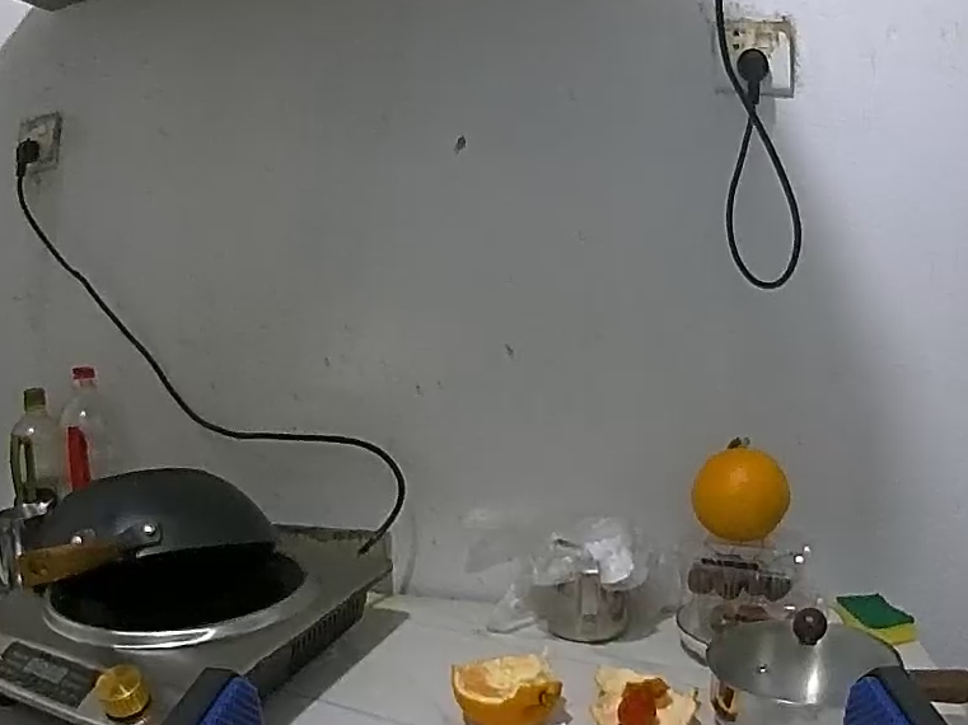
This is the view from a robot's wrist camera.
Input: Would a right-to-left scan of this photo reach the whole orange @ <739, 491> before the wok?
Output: yes
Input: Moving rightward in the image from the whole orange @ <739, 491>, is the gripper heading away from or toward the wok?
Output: away from
